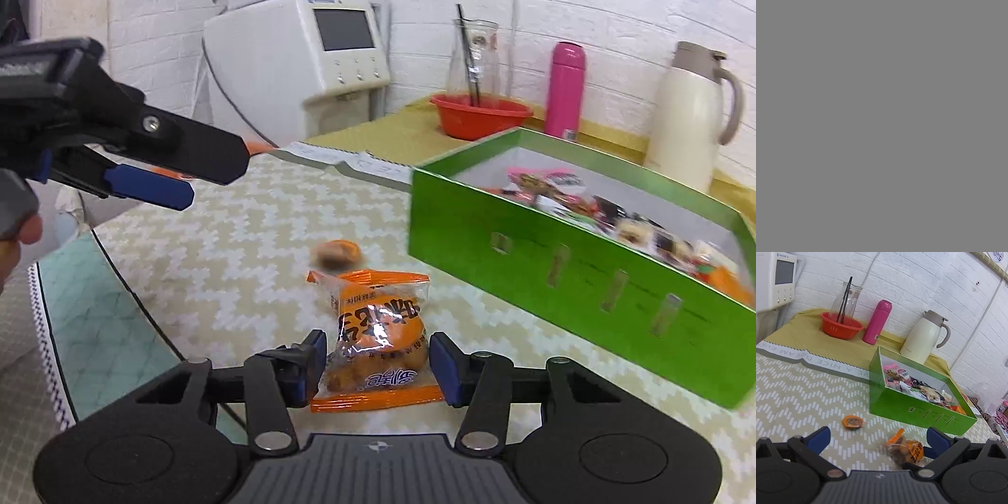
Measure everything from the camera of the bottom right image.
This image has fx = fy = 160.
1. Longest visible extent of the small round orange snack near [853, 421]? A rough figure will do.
4 cm end to end.
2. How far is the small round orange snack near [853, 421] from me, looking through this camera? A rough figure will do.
Its depth is about 25 cm.
